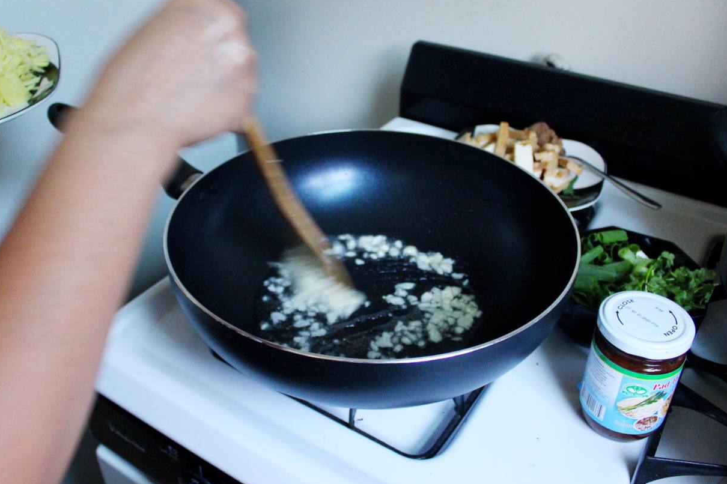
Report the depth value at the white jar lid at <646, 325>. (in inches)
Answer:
About 22.4 inches from the camera.
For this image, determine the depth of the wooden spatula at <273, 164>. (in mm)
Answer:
630 millimeters, roughly.
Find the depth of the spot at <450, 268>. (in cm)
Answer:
Looks like 74.8 centimeters.
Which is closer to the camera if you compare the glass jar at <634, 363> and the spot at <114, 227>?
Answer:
That's the spot at <114, 227>.
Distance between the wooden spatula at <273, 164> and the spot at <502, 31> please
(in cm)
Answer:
I get 34.7 centimeters.
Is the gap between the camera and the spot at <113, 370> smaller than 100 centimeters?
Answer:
yes
